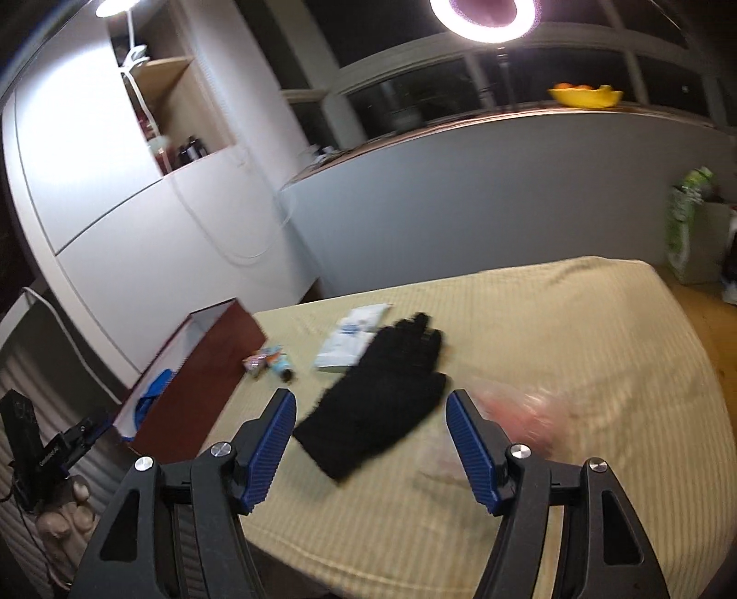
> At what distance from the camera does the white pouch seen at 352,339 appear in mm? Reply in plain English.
I'd say 375 millimetres.
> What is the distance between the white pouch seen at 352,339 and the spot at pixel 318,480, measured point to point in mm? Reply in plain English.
Roughly 188 millimetres in a straight line.
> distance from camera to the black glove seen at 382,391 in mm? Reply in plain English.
Looks like 274 millimetres.
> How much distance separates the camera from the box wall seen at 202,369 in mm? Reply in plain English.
It's roughly 365 millimetres from the lens.
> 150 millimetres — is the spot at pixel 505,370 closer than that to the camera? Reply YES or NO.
NO
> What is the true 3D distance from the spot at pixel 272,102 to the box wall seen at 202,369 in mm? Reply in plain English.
They're about 903 millimetres apart.
